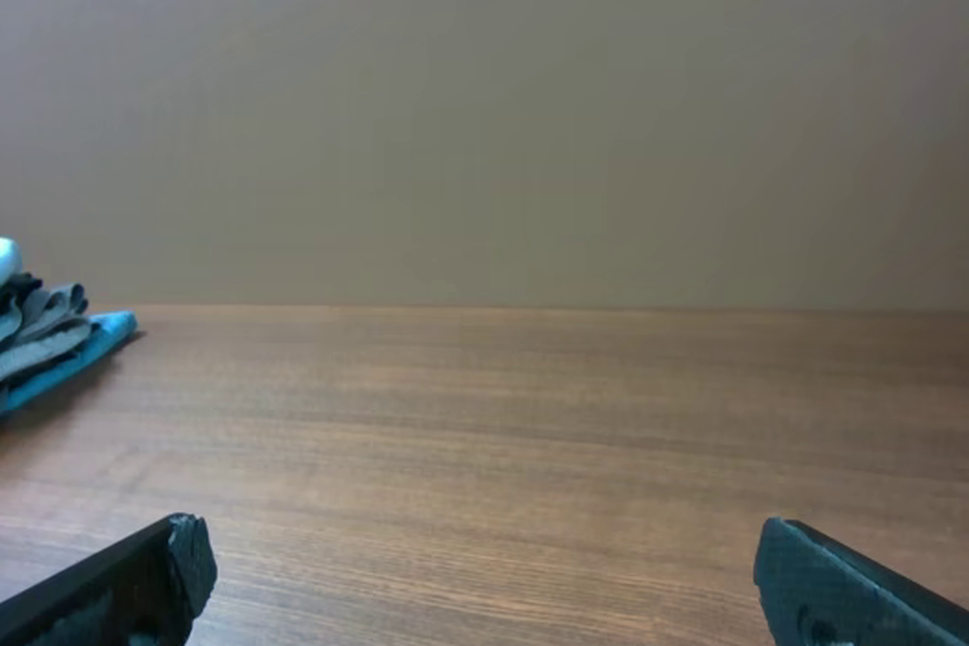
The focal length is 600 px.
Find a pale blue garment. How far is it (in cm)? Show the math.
Position in the image: (114, 326)
Edges: (5, 406), (131, 311)
Size in pixels = √((131 − 5)² + (406 − 311)²) = 158 px
Physical size ≈ 16.3 cm
Depth = focal length × physical size / size in pixels = 600 × 16.3 / 158 = 61.9 cm
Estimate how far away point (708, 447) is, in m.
0.401
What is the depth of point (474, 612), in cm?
30.2
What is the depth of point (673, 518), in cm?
34.6
